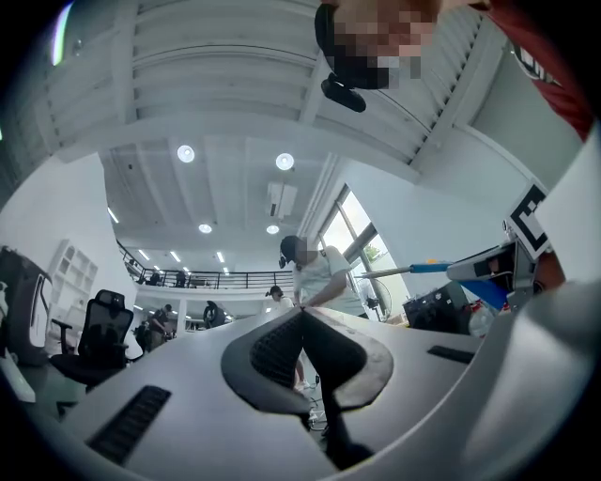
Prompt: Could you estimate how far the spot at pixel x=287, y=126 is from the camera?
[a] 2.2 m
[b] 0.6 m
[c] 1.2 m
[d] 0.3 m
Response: c

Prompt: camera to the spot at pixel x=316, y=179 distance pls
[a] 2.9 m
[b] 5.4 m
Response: b

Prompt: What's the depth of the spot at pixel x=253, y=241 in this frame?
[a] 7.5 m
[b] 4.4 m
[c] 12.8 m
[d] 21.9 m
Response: a

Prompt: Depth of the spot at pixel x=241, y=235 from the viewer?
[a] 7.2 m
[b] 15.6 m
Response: a

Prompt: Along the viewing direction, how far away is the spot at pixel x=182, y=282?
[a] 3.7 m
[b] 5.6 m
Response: b

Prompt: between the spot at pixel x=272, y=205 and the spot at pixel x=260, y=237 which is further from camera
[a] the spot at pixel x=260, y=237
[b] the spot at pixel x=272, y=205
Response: a

